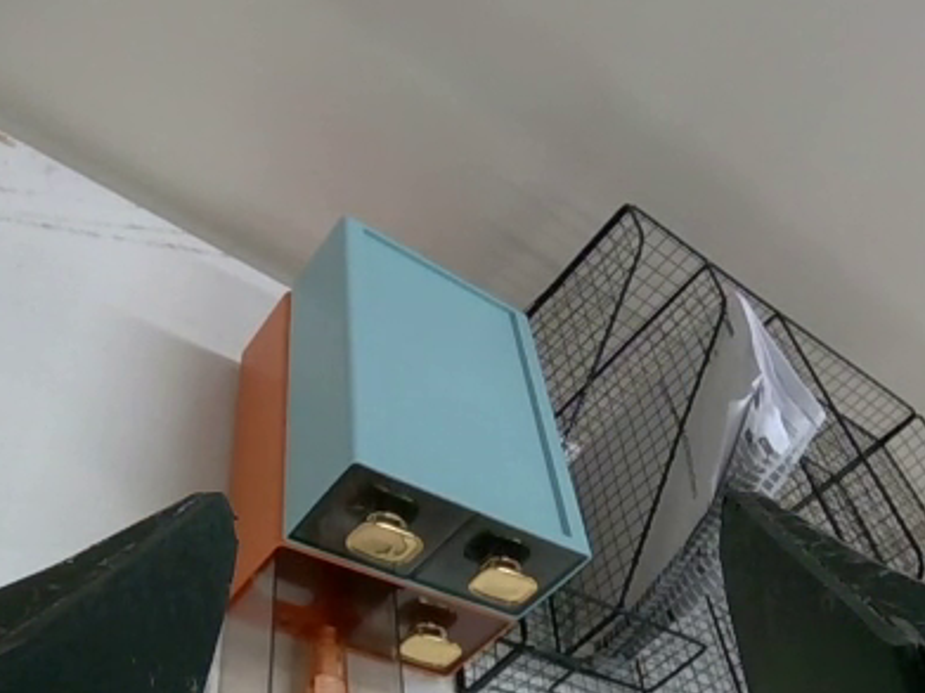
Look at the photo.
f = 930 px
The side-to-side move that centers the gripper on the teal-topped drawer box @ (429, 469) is 3.4cm left.
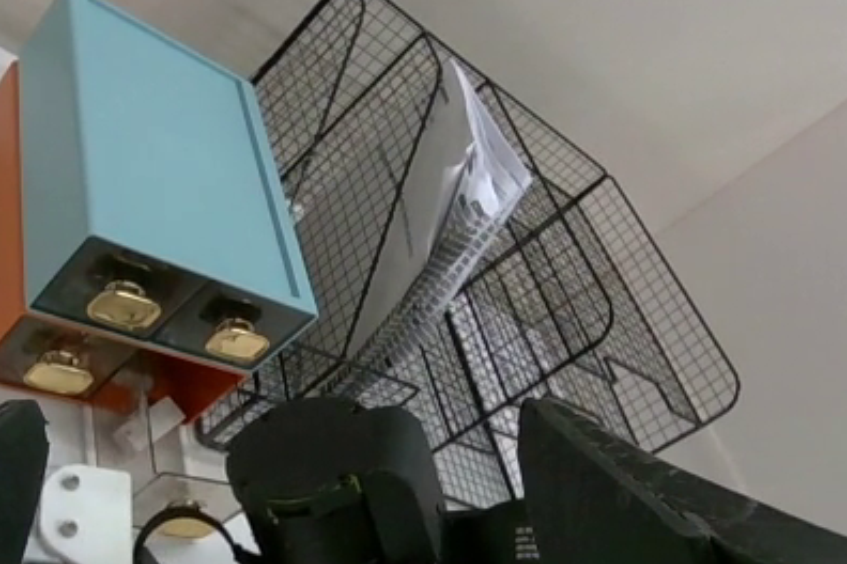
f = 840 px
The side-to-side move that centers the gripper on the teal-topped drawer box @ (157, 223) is 7.7cm left.
